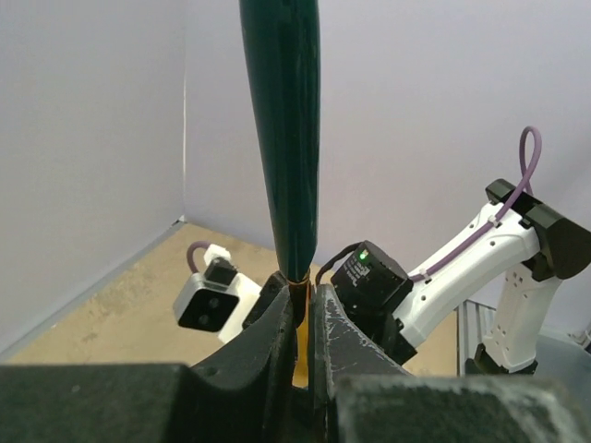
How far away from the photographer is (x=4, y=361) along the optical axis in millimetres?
643

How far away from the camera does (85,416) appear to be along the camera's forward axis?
0.033 meters

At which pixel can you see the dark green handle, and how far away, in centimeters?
(283,137), 8.2 centimeters

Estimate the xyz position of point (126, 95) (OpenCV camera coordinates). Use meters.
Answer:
(-0.313, -0.234, 0.766)

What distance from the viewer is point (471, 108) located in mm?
728

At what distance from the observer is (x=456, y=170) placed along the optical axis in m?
0.787

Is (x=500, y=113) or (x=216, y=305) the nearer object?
(x=216, y=305)

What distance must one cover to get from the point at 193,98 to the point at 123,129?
203 millimetres

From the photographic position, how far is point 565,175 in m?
0.719

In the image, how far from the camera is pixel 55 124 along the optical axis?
64.5 centimetres

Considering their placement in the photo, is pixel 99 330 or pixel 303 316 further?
pixel 99 330

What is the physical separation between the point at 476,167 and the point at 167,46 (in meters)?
0.675

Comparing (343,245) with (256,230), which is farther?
(256,230)

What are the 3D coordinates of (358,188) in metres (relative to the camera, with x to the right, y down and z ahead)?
(0.143, -0.073, 0.881)

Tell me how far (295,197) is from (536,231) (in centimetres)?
39.3

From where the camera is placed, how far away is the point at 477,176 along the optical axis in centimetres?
77.8

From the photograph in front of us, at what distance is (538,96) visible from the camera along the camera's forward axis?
0.680m

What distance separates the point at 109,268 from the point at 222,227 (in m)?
0.295
